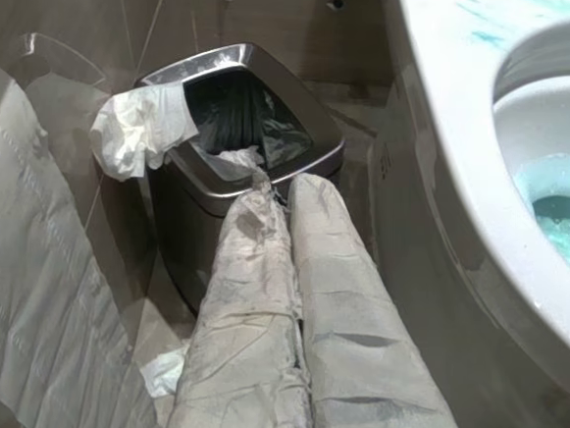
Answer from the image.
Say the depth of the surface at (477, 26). Measured from the camera, the surface at (477, 26) is 59.7 cm away.
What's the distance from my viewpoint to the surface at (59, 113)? Relative to the camera, the surface at (59, 113) sits at a depth of 51.8 cm.
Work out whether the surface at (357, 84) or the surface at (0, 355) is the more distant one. Depth comparison of the surface at (357, 84) and the surface at (0, 355): the farther is the surface at (357, 84).
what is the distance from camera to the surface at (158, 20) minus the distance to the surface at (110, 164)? The distance from the camera to the surface at (158, 20) exceeds that to the surface at (110, 164) by 23.2 cm.
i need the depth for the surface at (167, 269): From the look of it, the surface at (167, 269) is 85.7 cm from the camera.
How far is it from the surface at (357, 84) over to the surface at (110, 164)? Taking depth into account, the surface at (357, 84) and the surface at (110, 164) are 64.9 cm apart.
